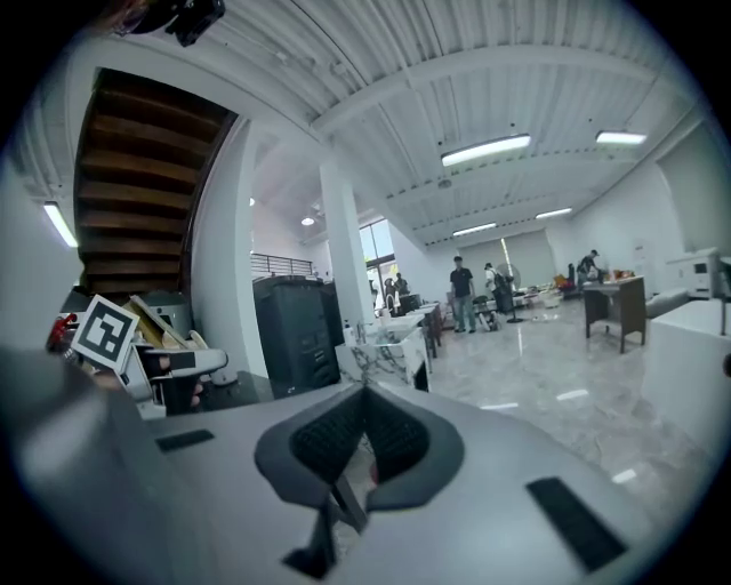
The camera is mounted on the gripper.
true distance the spot at pixel (387, 263) to the spot at pixel (407, 258) = 63 centimeters.
camera-nearest of the spot at pixel (460, 357) and the spot at pixel (387, 263) = The spot at pixel (460, 357).
estimated depth of the spot at pixel (524, 310) = 386 centimeters.
